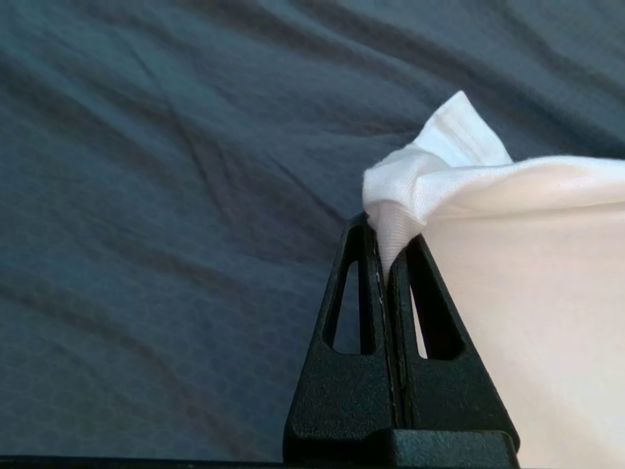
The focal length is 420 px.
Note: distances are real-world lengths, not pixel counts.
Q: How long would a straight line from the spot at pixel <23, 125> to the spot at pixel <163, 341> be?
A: ~10.9 centimeters
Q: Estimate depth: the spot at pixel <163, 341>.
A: ~17.9 centimeters
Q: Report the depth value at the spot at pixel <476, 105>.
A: ~24.7 centimeters
